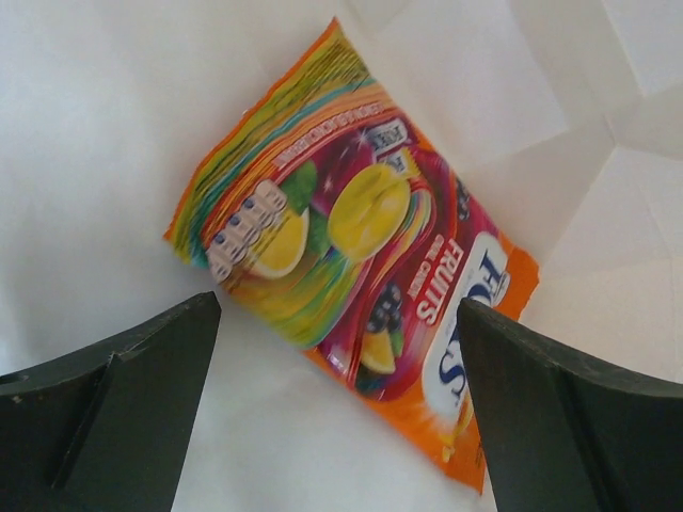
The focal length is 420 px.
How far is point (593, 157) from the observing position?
350 millimetres

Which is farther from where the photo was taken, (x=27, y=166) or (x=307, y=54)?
(x=307, y=54)

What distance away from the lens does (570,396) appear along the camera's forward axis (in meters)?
0.075

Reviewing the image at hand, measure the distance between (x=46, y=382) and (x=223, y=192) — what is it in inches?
3.28

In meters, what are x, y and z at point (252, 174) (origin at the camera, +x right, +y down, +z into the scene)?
(-0.031, -0.029, 0.146)

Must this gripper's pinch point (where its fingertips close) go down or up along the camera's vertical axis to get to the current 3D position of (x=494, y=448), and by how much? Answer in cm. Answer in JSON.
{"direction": "down", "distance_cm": 3.4}

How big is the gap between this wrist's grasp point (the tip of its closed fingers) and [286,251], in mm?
26

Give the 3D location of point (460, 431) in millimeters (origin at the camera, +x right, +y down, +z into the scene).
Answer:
(52, 76, 183)

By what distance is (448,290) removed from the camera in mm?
183

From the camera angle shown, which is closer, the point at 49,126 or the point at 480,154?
the point at 49,126

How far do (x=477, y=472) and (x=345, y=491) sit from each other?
2.56 inches

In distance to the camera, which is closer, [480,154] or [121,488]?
[121,488]

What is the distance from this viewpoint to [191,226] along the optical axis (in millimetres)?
139

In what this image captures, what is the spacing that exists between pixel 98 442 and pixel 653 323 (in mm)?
407

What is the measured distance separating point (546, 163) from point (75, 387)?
0.323 m

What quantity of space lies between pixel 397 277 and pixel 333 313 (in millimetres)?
33

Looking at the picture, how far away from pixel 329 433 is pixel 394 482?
0.042 meters

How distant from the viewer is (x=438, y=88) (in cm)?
24.0

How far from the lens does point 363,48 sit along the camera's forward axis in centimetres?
21.3

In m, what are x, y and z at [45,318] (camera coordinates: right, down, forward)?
(-0.087, 0.018, 0.121)

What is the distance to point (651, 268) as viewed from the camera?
354 millimetres

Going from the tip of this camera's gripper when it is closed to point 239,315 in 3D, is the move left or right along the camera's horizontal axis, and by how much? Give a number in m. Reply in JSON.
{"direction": "left", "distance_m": 0.036}

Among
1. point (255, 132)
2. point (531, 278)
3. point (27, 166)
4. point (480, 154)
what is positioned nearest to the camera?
point (27, 166)

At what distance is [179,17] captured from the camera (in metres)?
0.160

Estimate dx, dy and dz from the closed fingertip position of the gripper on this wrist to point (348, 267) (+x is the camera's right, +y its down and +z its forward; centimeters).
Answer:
(0.5, -1.3, 0.9)

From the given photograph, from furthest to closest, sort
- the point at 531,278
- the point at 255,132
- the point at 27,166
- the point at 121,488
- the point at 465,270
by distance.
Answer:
1. the point at 531,278
2. the point at 465,270
3. the point at 255,132
4. the point at 27,166
5. the point at 121,488

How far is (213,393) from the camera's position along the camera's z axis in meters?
0.145
